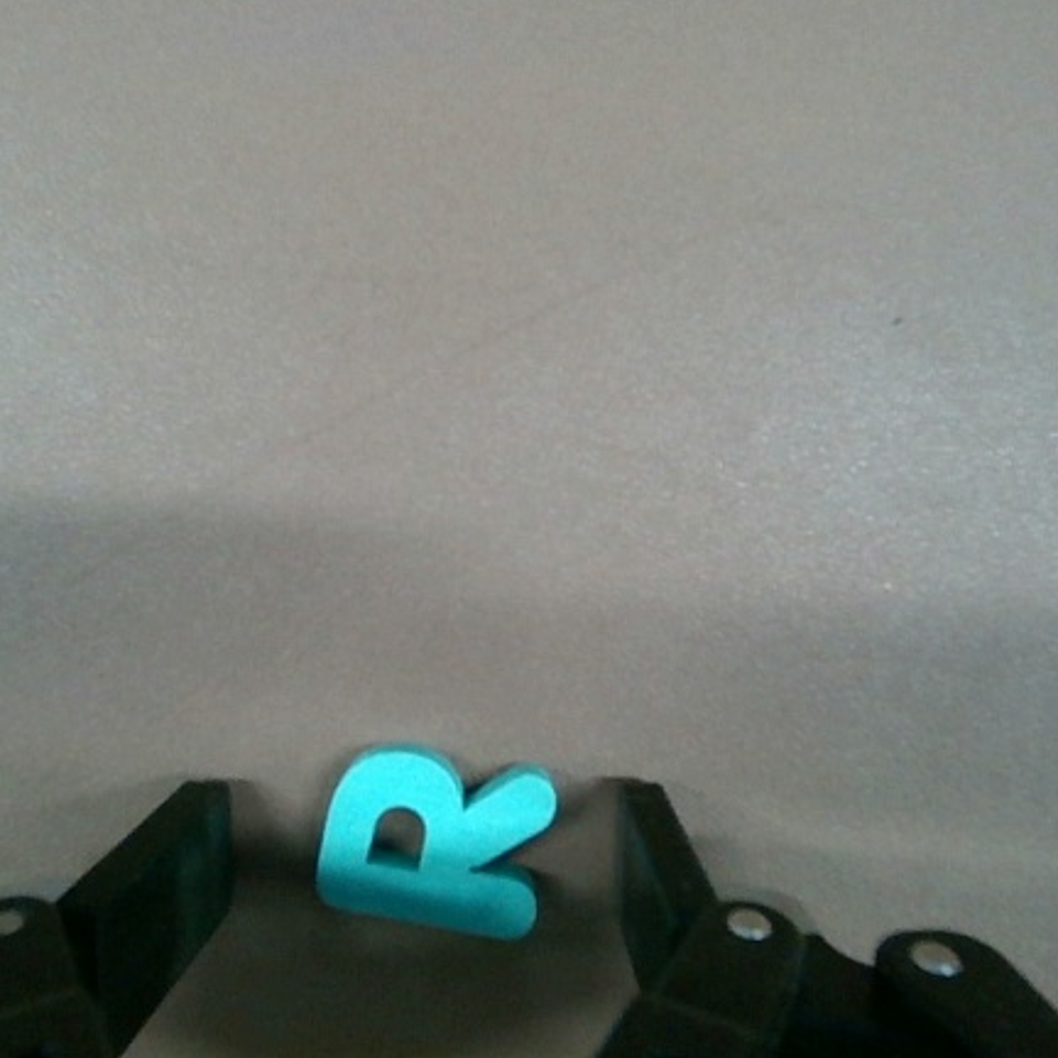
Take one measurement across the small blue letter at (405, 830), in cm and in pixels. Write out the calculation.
Actual size ≈ 2.8 cm
Edges: (328, 816), (511, 851)
Apparent size = √((511 - 328)² + (851 - 816)²) = 186 px
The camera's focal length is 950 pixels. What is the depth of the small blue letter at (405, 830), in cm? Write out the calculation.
Distance from the camera = focal length × actual size / apparent size = 950 × 2.8 / 186 = 14.3 cm
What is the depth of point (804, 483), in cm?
15.3
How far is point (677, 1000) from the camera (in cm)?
9.1
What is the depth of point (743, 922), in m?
0.11
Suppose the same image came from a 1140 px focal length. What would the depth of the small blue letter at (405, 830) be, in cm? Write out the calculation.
Distance from the camera = focal length × actual size / apparent size = 1140 × 2.8 / 186 = 17.2 cm
